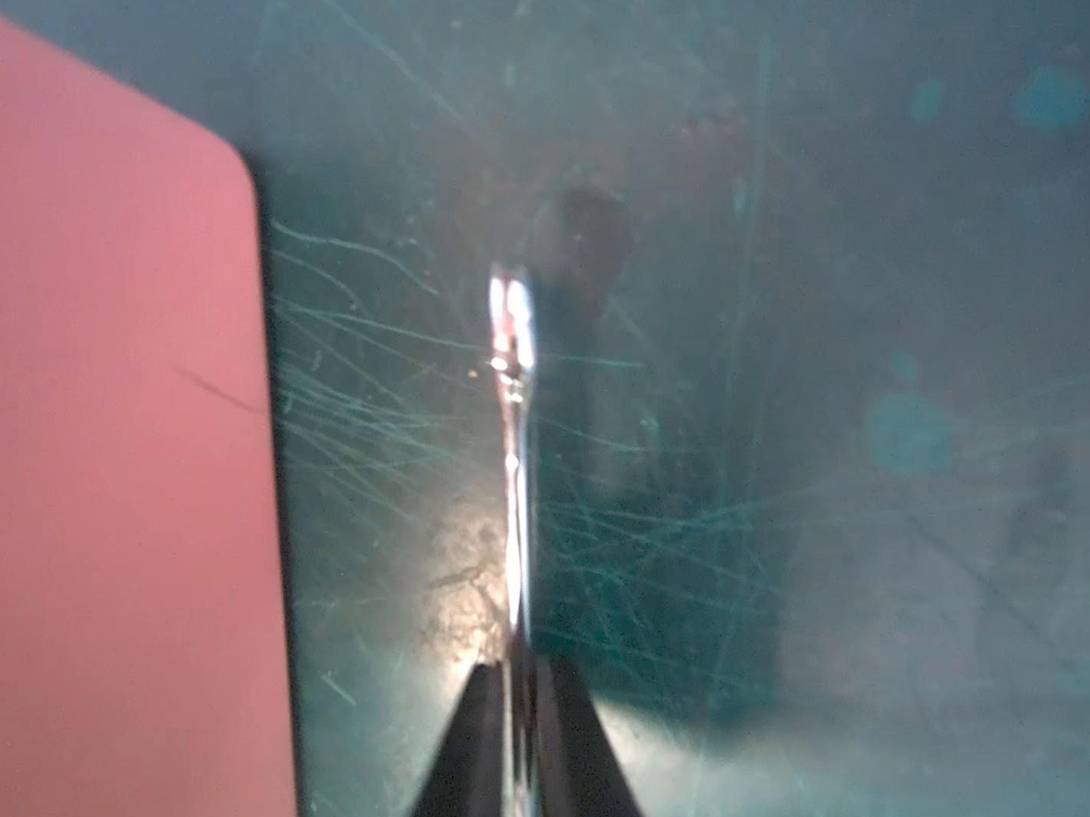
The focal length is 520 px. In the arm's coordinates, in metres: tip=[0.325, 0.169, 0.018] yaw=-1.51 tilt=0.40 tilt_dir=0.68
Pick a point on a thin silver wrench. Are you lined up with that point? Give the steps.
Thin silver wrench: at (515, 446)
Where the gripper would land: (509, 709)
Offset right in the image ~ 0.000 m
Offset up in the image ~ 0.045 m
Image right, in the arm's axes = (cos(yaw), sin(yaw)) = (cos(-1.51), sin(-1.51)) = (0.061, -0.998)
Image up, in the arm's axes = (-sin(yaw), cos(yaw)) = (0.998, 0.061)
Move = offset right * image right + offset up * image up = 0.000 * (0.061, -0.998) + 0.045 * (0.998, 0.061) = (0.045, 0.003) m
Goal = tip + move = (0.325, 0.169) + (0.045, 0.003) = (0.370, 0.172) m
Length of the move = sqrt(0.045**2 + 0.003**2) = 0.045 m
Lined up (within 0.02 m)? 0.045 >= 0.02, so no
